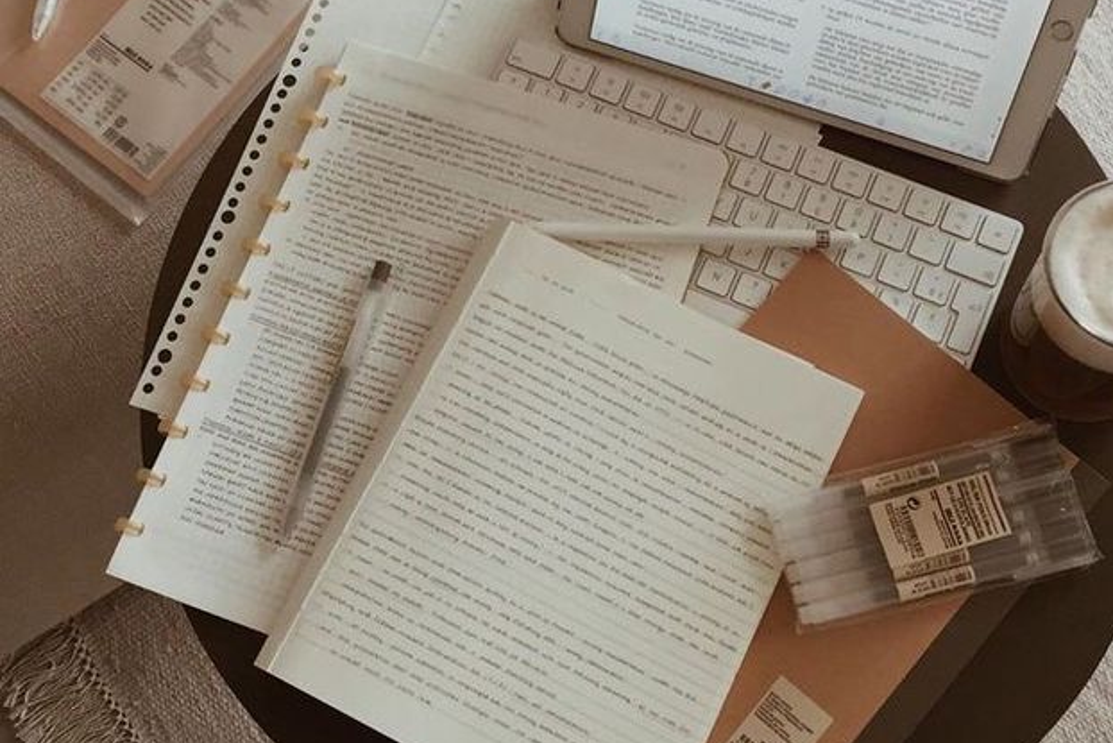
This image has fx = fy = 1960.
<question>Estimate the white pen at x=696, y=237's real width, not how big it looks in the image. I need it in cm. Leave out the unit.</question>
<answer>0.9</answer>
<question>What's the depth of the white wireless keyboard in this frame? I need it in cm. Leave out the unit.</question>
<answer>97.0</answer>
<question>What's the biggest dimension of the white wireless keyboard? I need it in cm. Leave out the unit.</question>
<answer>26.7</answer>
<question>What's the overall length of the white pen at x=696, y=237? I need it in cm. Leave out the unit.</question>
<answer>15.7</answer>
